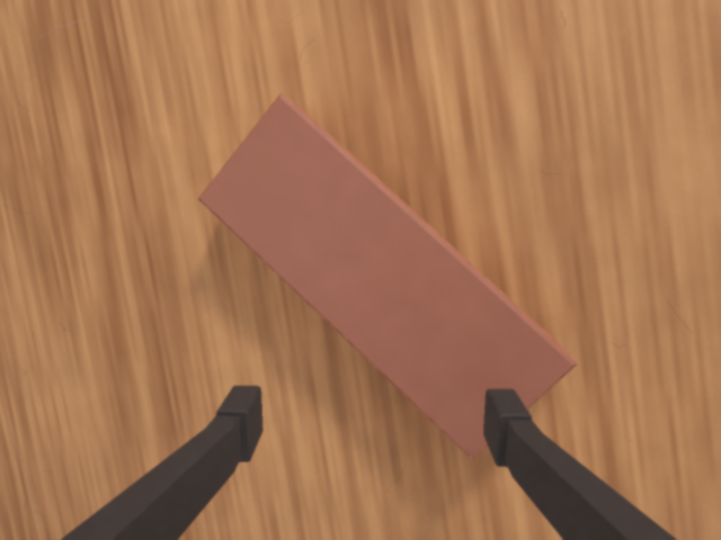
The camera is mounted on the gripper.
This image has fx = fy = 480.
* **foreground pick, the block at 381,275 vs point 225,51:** the block at 381,275
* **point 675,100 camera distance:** 14.7 cm
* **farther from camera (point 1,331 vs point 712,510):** point 1,331
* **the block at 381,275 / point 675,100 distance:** 10.6 cm
